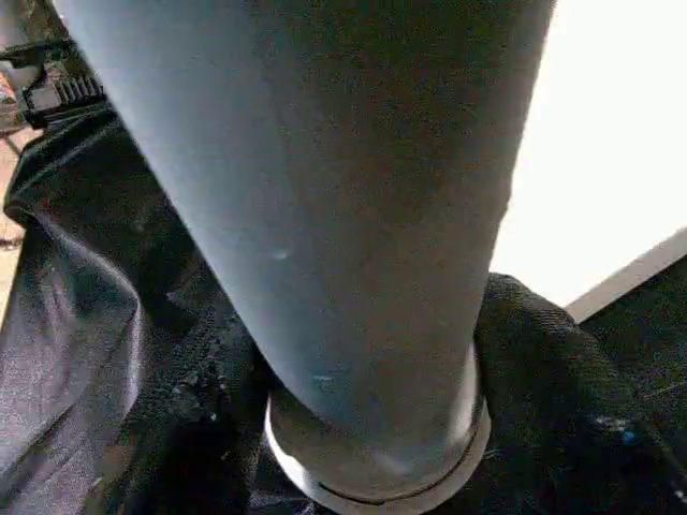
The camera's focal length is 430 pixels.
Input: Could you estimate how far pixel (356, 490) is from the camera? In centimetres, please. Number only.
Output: 8.5
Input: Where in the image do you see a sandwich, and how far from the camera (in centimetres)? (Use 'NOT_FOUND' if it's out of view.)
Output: NOT_FOUND
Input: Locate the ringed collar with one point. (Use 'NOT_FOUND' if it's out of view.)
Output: (376, 471)
